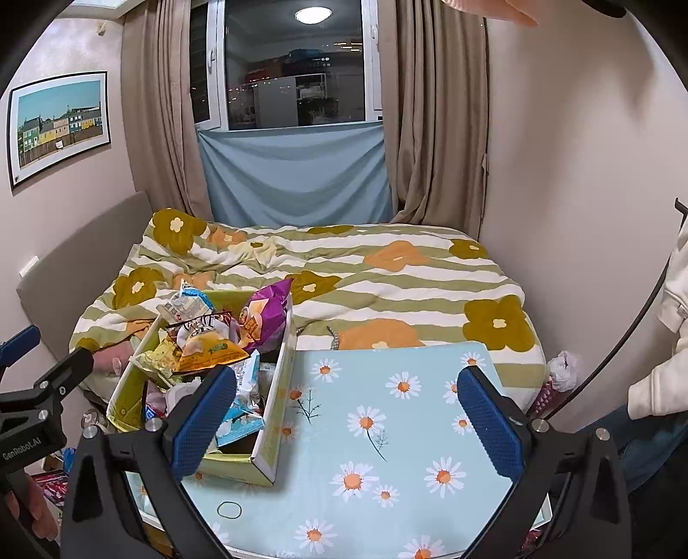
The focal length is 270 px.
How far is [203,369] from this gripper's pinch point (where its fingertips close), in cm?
27.8

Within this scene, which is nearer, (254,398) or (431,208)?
(254,398)

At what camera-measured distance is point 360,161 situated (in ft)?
4.730

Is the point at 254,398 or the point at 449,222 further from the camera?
the point at 449,222

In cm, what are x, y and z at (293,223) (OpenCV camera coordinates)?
(-33.4, -45.1, 166.8)

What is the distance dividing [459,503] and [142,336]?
98.5 centimetres

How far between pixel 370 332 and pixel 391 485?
51.5cm

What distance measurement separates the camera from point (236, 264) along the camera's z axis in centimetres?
111.1

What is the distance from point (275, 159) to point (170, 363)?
1.427 metres

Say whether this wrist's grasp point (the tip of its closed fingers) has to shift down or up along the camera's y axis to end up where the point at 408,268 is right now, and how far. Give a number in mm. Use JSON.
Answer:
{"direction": "up", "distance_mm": 133}

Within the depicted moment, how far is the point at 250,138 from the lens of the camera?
1.311 metres

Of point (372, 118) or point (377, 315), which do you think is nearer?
point (377, 315)

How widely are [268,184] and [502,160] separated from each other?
53.67 inches

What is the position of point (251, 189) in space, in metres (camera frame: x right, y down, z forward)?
(-0.586, -0.650, 1.507)

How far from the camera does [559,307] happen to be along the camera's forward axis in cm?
77.1

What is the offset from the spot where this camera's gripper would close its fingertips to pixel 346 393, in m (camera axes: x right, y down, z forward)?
(0.003, 0.134, 0.295)

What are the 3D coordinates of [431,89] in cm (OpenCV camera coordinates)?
(43.5, -101.4, 97.0)

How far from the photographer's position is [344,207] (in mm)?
1612

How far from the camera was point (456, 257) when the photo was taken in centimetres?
109.1

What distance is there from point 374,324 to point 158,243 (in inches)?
43.47

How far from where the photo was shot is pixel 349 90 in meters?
1.219

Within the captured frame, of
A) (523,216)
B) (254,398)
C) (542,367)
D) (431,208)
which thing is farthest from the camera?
(431,208)

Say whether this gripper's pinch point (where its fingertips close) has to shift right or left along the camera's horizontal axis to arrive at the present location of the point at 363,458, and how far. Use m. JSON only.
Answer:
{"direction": "right", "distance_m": 0.027}

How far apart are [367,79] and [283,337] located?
1.518m

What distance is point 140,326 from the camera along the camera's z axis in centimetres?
72.6

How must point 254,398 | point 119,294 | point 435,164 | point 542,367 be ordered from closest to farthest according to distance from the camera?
point 254,398 < point 542,367 < point 119,294 < point 435,164

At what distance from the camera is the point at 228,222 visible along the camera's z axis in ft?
5.288
